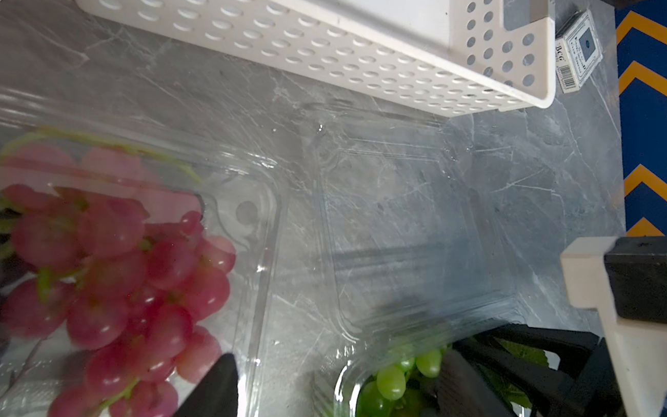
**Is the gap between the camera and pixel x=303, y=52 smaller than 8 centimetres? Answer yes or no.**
no

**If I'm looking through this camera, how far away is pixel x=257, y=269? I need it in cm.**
The camera is 20.9 centimetres from pixel x=257, y=269.

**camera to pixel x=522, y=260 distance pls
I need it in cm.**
It's about 35.9 centimetres away.

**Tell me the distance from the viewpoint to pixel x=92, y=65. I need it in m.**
Depth: 0.163 metres.

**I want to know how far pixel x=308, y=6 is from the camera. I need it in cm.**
Approximately 13.1 centimetres.

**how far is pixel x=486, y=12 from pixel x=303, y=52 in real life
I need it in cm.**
~18.5 centimetres

